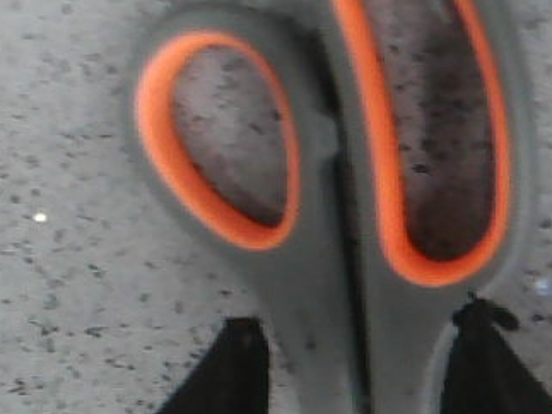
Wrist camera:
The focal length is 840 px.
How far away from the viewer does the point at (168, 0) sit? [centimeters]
16.9 cm.
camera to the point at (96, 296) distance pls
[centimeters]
18.5 cm.
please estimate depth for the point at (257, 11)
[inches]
6.2 in.
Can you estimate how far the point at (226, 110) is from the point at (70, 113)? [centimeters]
3.5 cm.
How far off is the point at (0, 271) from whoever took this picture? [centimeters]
19.3 cm.
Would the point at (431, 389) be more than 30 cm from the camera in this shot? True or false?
False.
